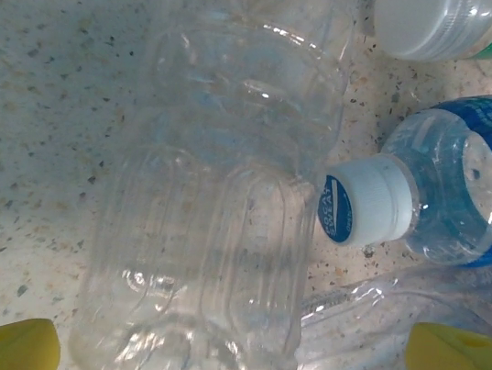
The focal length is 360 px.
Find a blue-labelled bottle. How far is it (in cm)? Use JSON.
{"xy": [456, 191], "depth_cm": 11.6}
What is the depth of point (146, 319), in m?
0.137
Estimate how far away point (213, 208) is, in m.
0.143
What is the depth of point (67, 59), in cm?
12.9
